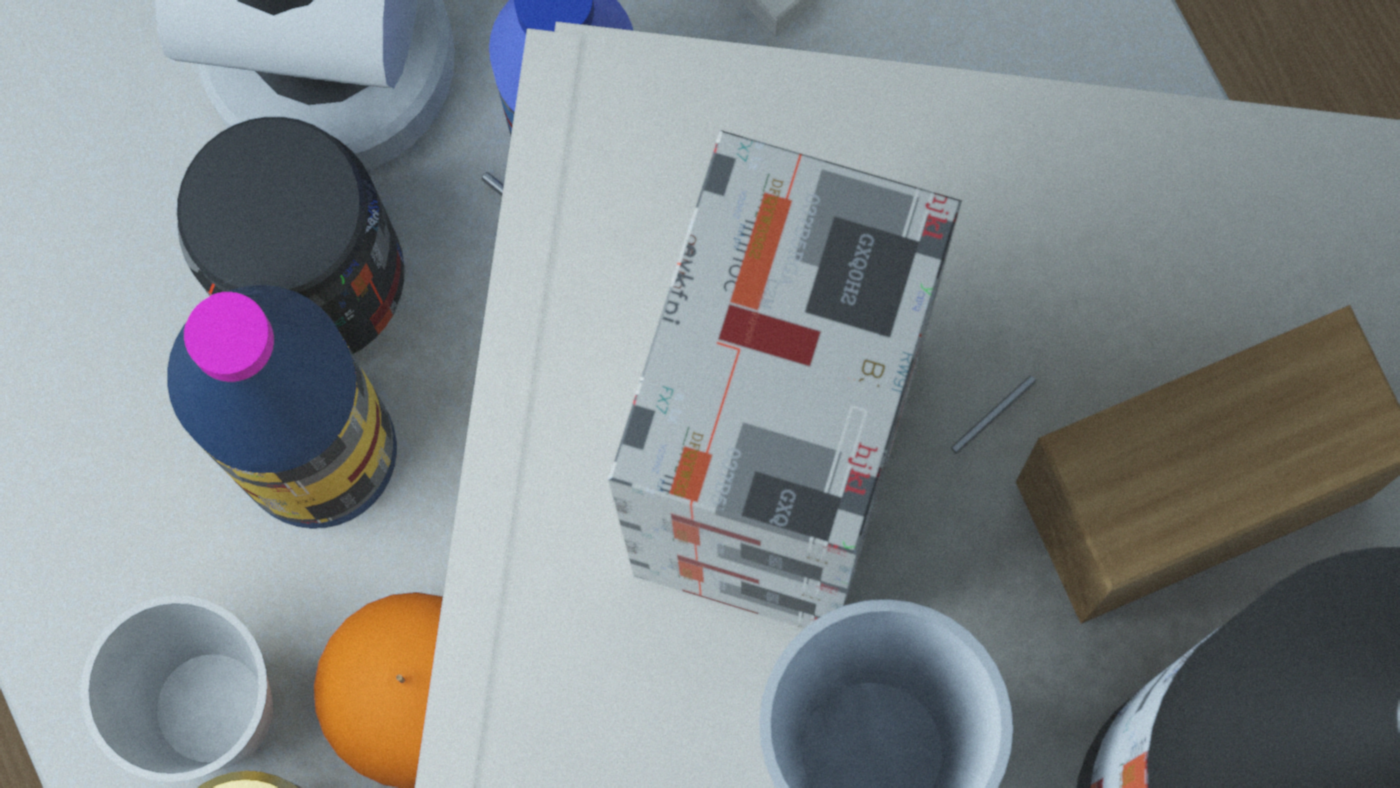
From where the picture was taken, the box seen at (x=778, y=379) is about 0.695 m away.
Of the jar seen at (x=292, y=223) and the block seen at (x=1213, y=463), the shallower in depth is the block.
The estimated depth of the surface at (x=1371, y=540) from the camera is 0.850 m.
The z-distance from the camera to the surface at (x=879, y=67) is 0.884 m.
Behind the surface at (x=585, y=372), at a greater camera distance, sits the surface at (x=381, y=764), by 0.272 m.
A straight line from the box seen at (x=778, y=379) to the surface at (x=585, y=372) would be 0.178 m long.
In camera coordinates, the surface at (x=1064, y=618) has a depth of 0.846 m.
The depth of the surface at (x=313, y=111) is 1.220 m.
